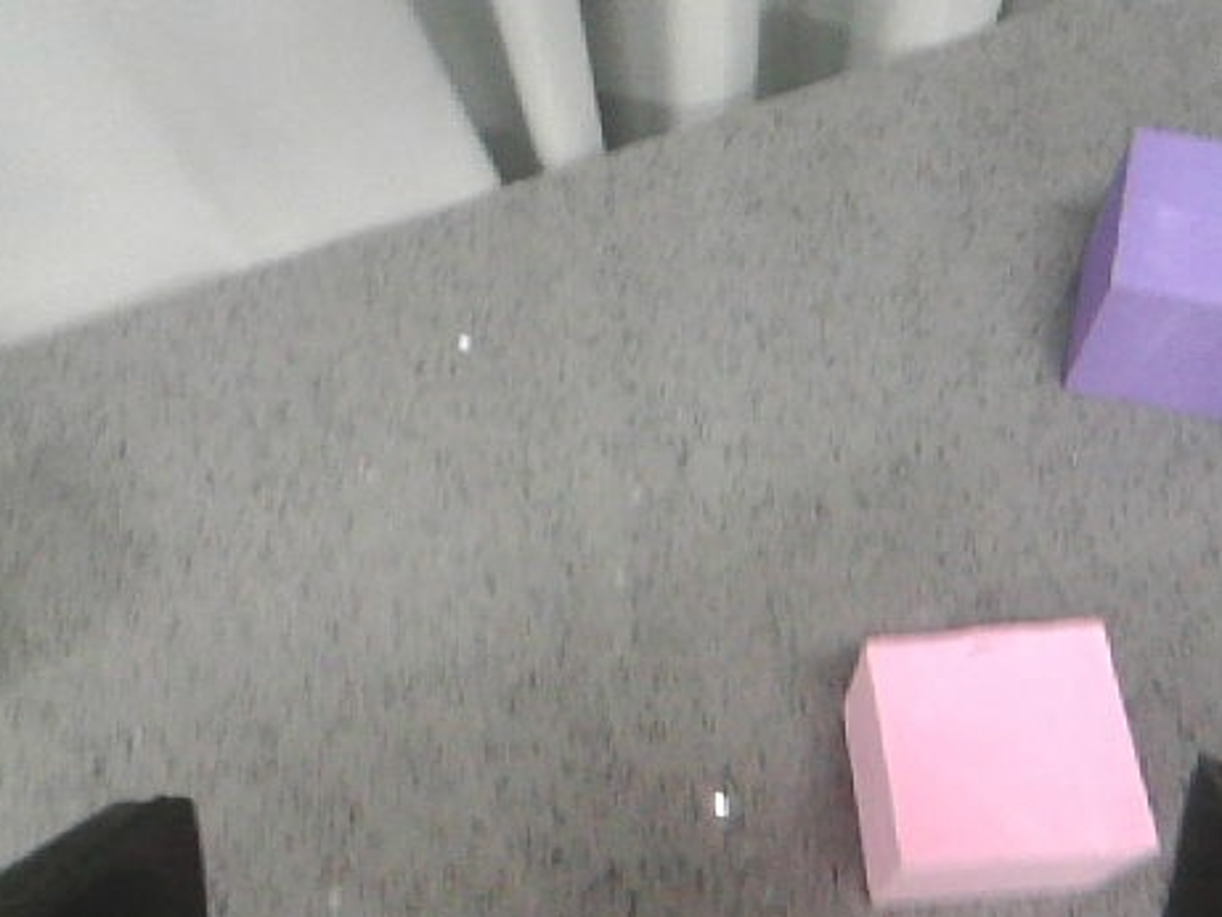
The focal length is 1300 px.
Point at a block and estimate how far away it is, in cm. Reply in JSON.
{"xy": [995, 769], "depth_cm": 31.9}
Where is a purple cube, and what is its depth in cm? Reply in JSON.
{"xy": [1202, 298], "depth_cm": 37.0}
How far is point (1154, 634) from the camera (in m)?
0.394
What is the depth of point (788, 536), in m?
0.409
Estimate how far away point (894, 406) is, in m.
0.427
